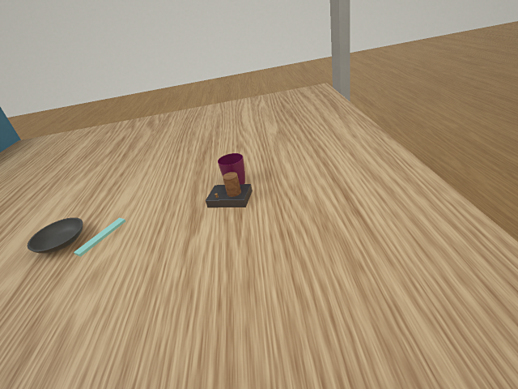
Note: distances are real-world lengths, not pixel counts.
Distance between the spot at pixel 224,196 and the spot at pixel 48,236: 30.2 centimeters
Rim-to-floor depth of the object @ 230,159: 4.5 centimeters
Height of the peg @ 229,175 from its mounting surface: 3.3 centimeters
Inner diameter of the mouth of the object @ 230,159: 4.4 centimeters
